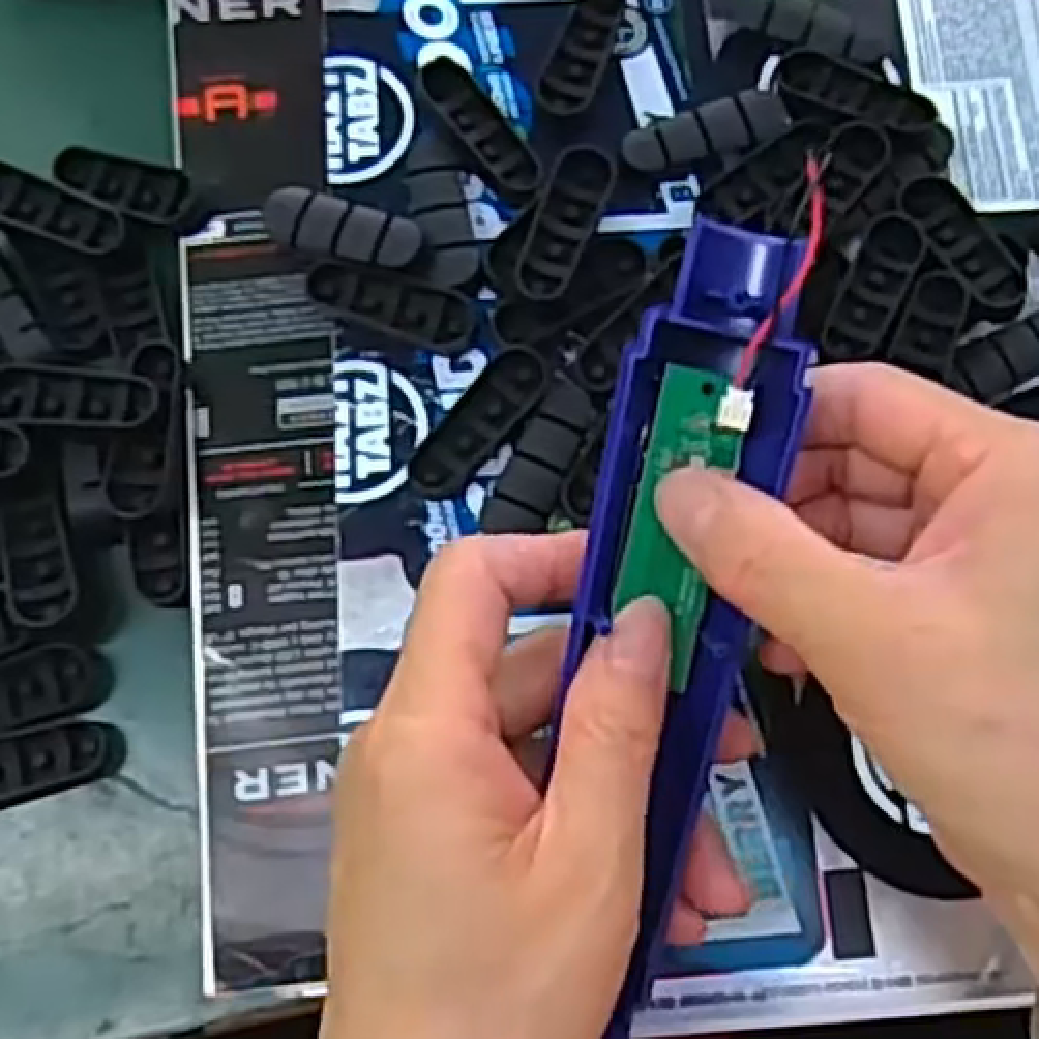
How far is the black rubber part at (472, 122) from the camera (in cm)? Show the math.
Edges: (426, 62), (532, 198)
True span: about 5.0 cm
Apparent span = sqrt((532 - 426)^2 + (198 - 62)^2) = 172 px
Focal length: about 1320 px
Depth = focal length * true span / apparent span = 1320 * 5.0 / 172 = 38.4 cm
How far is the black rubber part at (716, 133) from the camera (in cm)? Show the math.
Edges: (623, 163), (787, 108)
True span: about 5.0 cm
Apparent span = sqrt((787 - 623)^2 + (163 - 108)^2) = 173 px
Depth = focal length * true span / apparent span = 1320 * 5.0 / 173 = 38.2 cm
